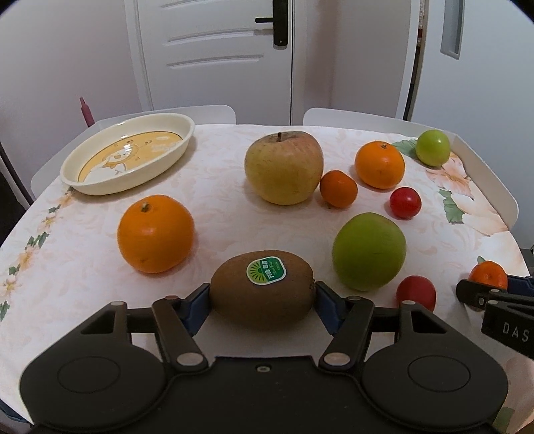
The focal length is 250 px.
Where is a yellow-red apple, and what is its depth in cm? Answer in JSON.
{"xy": [284, 167], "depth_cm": 19.0}
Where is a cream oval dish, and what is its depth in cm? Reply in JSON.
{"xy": [129, 153], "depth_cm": 30.8}
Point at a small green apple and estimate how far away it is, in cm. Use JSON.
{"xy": [433, 148], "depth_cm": 26.7}
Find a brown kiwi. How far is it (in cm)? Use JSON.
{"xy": [262, 289], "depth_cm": 12.2}
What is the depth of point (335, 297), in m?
0.114
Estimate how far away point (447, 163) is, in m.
0.297
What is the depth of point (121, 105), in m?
0.965
